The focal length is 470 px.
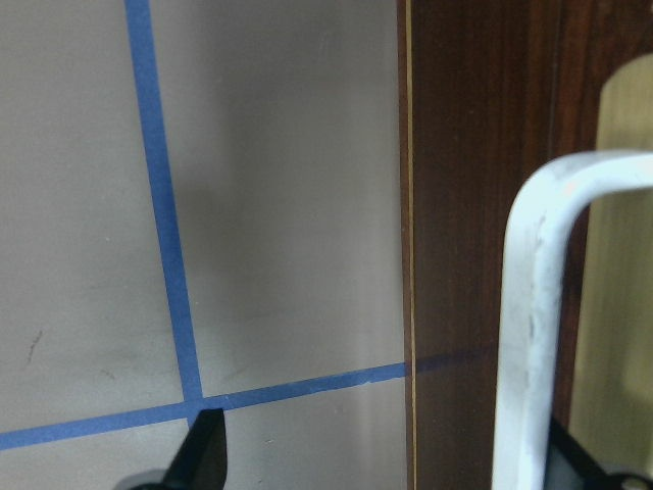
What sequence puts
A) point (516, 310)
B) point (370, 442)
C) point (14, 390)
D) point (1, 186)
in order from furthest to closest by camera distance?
point (370, 442) → point (14, 390) → point (1, 186) → point (516, 310)

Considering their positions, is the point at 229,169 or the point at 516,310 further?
the point at 229,169

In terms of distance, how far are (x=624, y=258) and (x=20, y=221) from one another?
236 millimetres

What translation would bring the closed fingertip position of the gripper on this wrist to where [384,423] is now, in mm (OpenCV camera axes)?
(22, 53, 136)

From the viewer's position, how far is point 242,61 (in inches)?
8.76

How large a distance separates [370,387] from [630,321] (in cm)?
19.1

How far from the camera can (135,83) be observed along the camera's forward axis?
0.700ft

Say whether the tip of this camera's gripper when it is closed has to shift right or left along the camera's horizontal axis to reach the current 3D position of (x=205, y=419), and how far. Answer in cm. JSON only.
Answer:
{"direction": "left", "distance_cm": 4.8}

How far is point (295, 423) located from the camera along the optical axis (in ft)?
0.920

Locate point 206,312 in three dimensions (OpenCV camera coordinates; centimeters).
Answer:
(-6.5, 3.5, 24.9)

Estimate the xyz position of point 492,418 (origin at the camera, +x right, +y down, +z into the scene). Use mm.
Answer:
(70, 73, 203)

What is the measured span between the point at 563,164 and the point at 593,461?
70 mm

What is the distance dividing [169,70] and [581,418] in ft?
0.690

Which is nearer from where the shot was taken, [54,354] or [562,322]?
[562,322]

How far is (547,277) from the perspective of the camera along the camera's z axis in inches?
4.10

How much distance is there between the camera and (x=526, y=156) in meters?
0.155

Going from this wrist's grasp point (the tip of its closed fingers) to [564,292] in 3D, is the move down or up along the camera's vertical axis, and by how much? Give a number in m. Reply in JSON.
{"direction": "up", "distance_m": 0.044}

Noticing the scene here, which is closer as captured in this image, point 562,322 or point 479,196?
point 562,322

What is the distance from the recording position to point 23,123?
0.677 ft

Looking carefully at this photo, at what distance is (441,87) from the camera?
0.659 ft

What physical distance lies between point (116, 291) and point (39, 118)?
0.086 meters

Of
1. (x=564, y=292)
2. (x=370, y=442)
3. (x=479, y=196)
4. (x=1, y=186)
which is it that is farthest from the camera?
(x=370, y=442)

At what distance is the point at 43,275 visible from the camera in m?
0.224

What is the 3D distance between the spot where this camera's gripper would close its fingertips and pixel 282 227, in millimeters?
117

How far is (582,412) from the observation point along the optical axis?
13.5 cm

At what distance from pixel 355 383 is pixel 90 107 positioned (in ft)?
0.665

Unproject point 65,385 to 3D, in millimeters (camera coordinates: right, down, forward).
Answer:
(-134, 70, 240)
